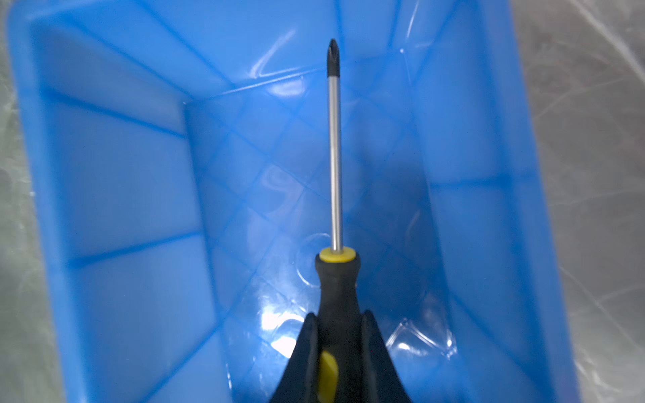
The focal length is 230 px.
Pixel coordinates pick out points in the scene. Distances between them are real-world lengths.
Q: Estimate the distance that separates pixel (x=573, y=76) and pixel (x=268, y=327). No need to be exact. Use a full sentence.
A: The real-world distance between pixel (x=573, y=76) and pixel (x=268, y=327) is approximately 19 centimetres.
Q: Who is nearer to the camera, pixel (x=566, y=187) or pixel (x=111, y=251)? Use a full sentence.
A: Depth-wise, of pixel (x=566, y=187) and pixel (x=111, y=251), the nearer is pixel (x=111, y=251).
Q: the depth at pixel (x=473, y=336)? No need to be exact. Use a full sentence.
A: Pixel (x=473, y=336) is at a depth of 9 centimetres.
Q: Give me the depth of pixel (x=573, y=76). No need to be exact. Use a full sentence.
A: As far as I can tell, pixel (x=573, y=76) is 10 centimetres from the camera.
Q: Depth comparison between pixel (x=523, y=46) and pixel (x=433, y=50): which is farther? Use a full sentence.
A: Comparing how far pixel (x=523, y=46) and pixel (x=433, y=50) are from the camera, the farther is pixel (x=523, y=46).
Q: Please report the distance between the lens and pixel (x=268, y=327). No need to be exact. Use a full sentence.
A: Looking through the camera, pixel (x=268, y=327) is about 12 centimetres away.
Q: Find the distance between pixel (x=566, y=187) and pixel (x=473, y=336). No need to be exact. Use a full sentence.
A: A string stretched from pixel (x=566, y=187) to pixel (x=473, y=336) would measure 8 centimetres.
